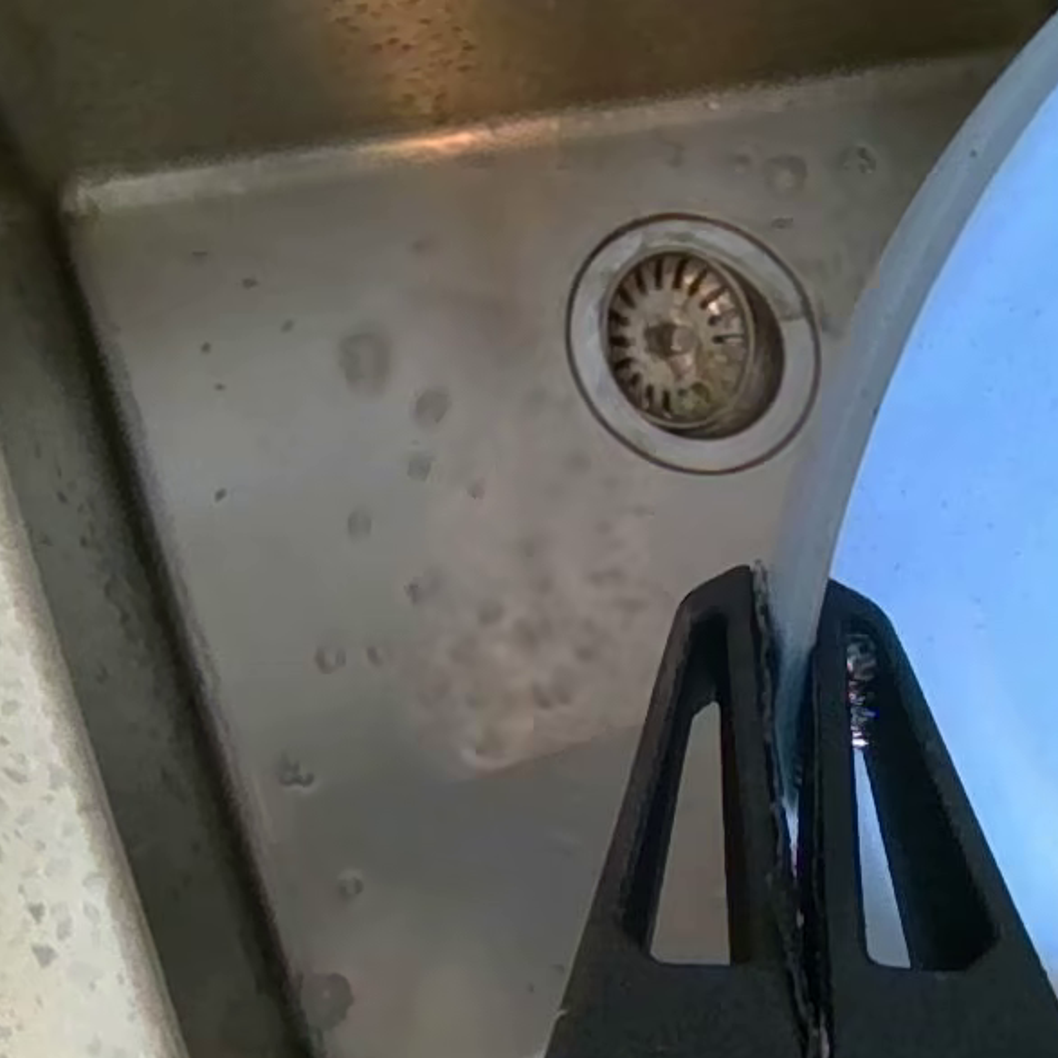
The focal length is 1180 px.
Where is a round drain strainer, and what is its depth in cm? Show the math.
Pixel: (693, 341)
Edge pixels: (693, 218), (693, 471)
Apparent size = 471 - 218 = 253 px
Physical size ≈ 11.3 cm
Distance from the camera = focal length × physical size / apparent size = 1180 × 11.3 / 253 = 52.7 cm
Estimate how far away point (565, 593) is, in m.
0.487
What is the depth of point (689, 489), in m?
0.513
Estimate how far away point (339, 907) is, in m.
0.444
